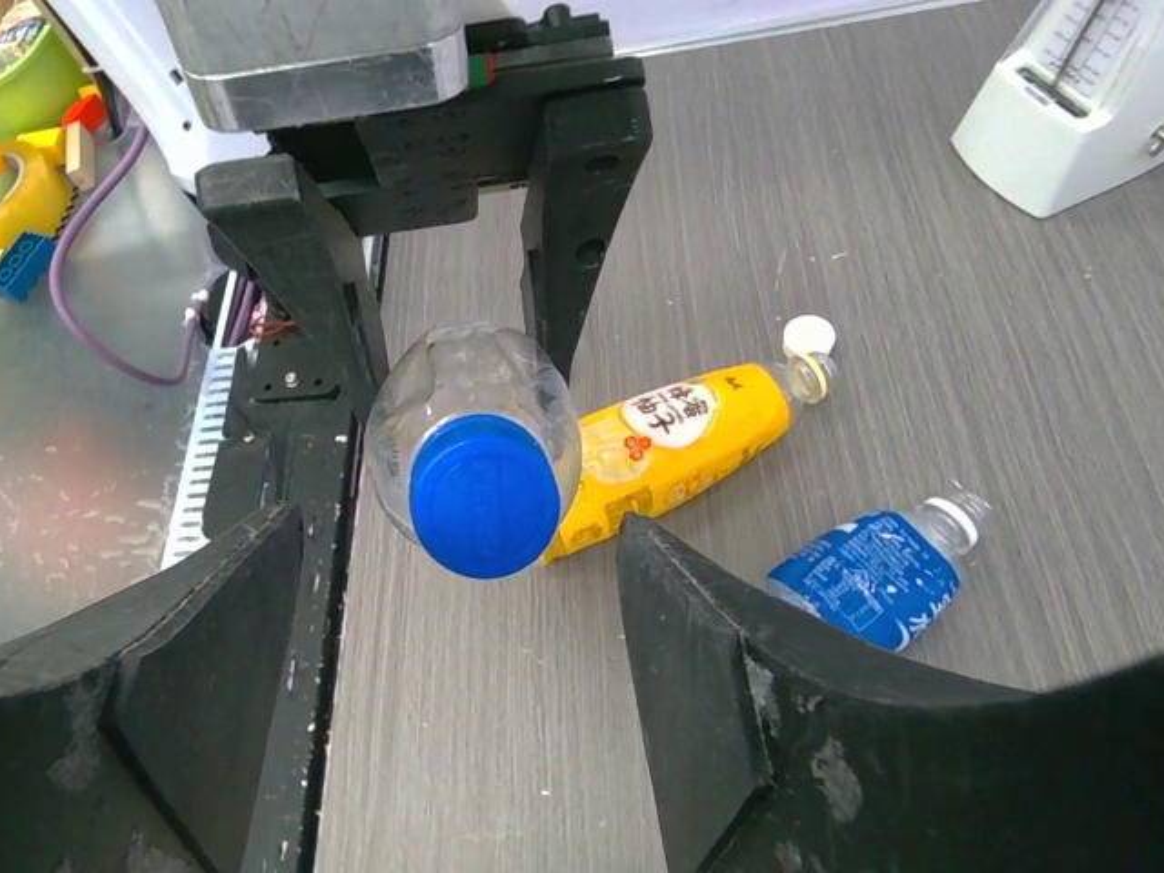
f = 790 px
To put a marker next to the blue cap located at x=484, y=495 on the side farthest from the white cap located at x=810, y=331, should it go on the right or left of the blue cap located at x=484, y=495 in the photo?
left

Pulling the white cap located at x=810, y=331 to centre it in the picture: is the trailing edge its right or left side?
right

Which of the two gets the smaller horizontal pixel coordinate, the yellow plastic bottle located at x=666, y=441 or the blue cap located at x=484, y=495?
the blue cap

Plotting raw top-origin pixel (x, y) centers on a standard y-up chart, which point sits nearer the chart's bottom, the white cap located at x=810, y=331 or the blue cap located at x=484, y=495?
the white cap

